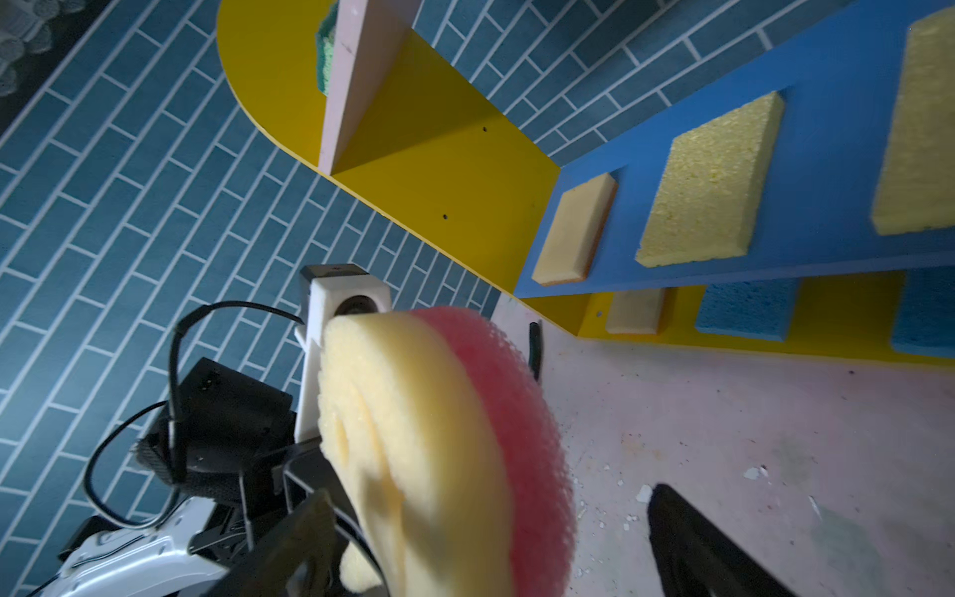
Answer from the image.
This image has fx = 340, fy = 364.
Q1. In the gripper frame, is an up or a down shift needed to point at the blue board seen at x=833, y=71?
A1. For pointing at the blue board seen at x=833, y=71, the required vertical shift in the end effector's frame is up.

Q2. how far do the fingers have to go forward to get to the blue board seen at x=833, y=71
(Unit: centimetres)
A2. Measured along the approach axis, the fingertips are short of the blue board seen at x=833, y=71 by 20.6cm.

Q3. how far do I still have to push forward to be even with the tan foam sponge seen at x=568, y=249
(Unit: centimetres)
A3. The gripper's remaining advance to be level with the tan foam sponge seen at x=568, y=249 is 28.8cm.

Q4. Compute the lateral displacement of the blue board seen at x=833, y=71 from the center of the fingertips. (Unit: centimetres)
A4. Measured left/right from the fingertips, the blue board seen at x=833, y=71 sits 23.7cm right.

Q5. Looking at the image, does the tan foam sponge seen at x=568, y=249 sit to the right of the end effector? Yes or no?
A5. Yes.

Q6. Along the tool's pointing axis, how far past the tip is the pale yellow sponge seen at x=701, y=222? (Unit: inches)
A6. Only counting the approach direction, the pale yellow sponge seen at x=701, y=222 is forward of the fingertip plane by 7.2in.

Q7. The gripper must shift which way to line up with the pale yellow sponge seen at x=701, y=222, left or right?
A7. Measured against the claw, the pale yellow sponge seen at x=701, y=222 lies right.

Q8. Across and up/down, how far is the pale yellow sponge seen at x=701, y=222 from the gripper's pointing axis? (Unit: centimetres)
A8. Aligning the claw with the pale yellow sponge seen at x=701, y=222 in the end effector's frame takes 16.0cm right and 3.2cm up.

